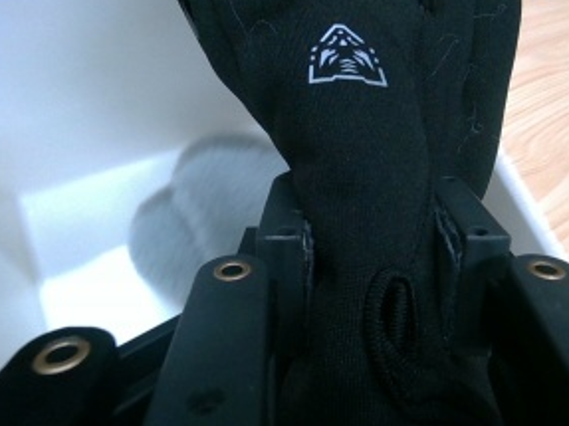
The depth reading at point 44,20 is 195 millimeters.
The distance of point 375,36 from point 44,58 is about 176 millimeters.
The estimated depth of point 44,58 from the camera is 211 millimeters.
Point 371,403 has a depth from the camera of 78 millimeters.
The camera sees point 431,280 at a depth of 87 millimeters.
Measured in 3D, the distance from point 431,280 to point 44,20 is 195 millimeters.
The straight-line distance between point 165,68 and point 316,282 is 188 millimeters.
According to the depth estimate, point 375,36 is 96 millimeters from the camera.
